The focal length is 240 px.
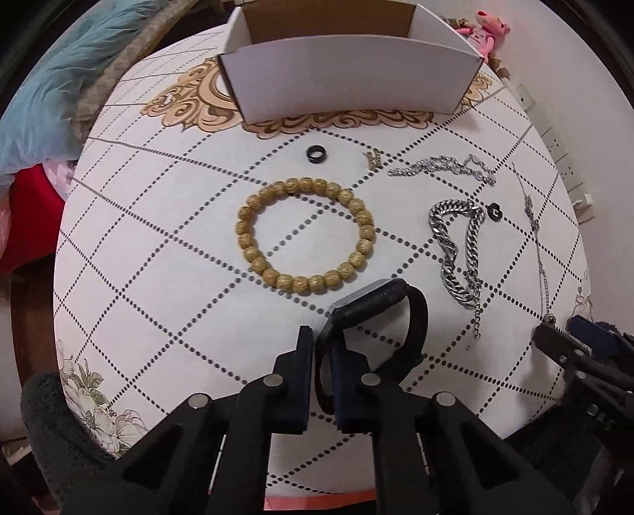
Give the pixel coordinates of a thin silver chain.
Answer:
(443,166)

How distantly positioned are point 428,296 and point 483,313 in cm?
4.4

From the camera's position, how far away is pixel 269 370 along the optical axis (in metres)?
0.127

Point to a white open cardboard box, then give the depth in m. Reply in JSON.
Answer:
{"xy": [348, 83], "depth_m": 0.131}

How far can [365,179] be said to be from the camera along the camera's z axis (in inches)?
5.82

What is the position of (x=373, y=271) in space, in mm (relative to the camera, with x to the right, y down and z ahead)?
(31, 1, 137)

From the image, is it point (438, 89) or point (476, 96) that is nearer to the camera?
point (438, 89)

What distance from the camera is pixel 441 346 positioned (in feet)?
0.418

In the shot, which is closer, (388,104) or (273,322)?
(273,322)

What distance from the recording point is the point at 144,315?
134 mm

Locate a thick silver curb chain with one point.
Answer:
(456,245)

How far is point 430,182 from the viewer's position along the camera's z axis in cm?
14.7

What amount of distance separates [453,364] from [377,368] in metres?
0.051

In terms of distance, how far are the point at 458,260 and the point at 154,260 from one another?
0.203 meters

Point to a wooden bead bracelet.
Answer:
(305, 234)

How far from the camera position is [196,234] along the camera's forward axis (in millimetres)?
144

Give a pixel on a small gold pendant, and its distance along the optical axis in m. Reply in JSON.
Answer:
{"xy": [373, 159], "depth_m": 0.151}

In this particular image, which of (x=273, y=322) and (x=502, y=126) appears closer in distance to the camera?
(x=273, y=322)

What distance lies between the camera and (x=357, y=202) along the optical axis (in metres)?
0.141

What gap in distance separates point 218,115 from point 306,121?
3.13 inches

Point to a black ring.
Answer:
(316, 151)

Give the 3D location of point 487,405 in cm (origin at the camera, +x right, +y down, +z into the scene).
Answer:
(11.6, 9.4, 11.7)

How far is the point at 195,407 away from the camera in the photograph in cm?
6.1
